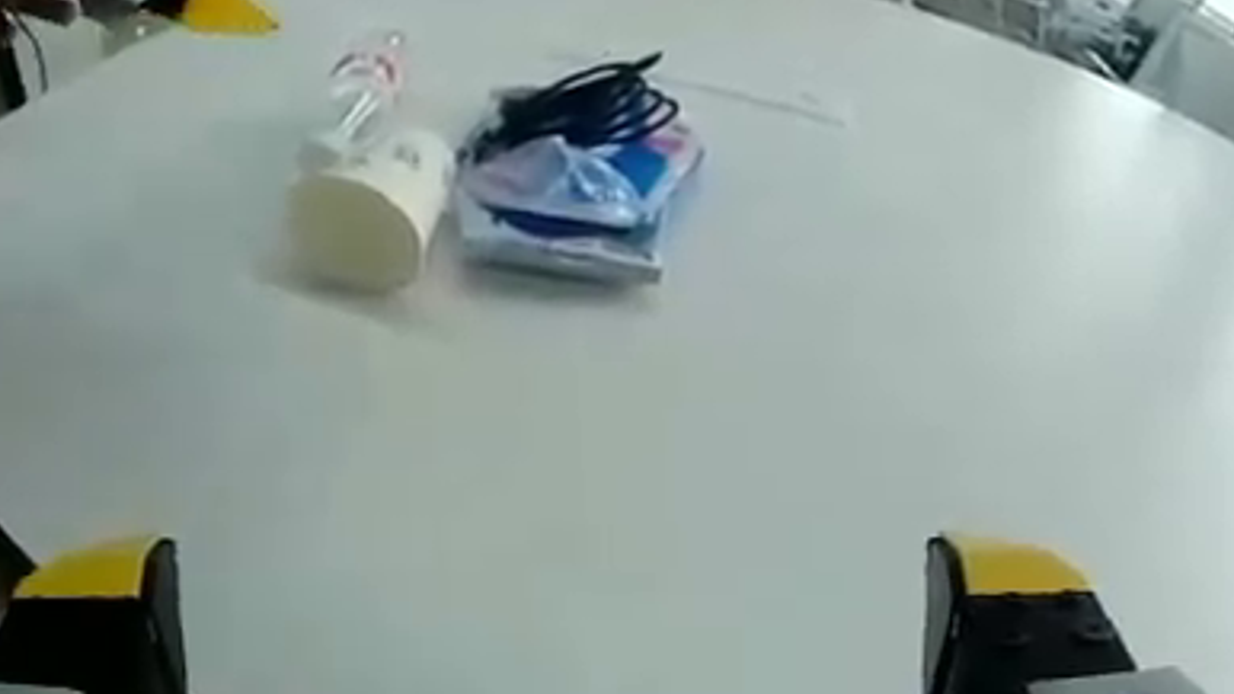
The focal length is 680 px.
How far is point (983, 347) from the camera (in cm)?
31.6
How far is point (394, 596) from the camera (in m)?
0.20
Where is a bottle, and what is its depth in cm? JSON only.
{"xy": [366, 78], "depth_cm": 43.0}
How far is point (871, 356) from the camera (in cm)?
30.9
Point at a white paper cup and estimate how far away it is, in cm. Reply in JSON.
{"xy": [366, 219], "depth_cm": 31.3}
